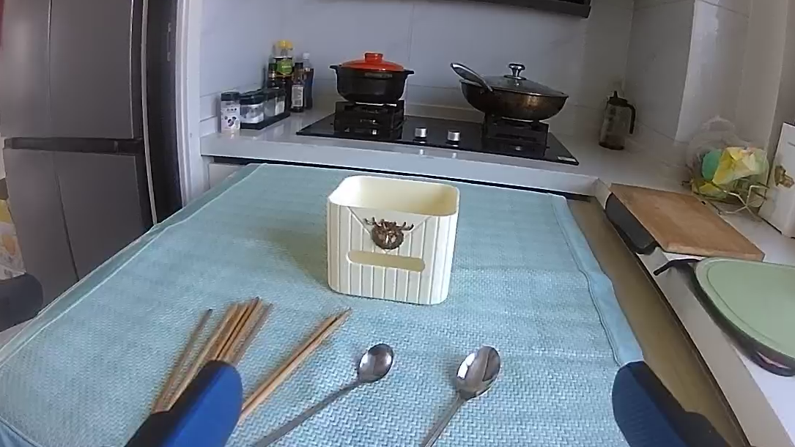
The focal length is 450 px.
If someone blew on the wooden cutting board at [678, 220] from the side facing the middle of the photo, which way would it drift in the image, left or right?
1) left 2) right
2) right

Panning which way, left or right, would be sensible if you want the wooden cutting board at [678, 220] centred in the shot?
1) left 2) right
2) right

Does dragging the green board at [768, 303] leftward take it away from the middle of the image?
1) no 2) yes
1) no

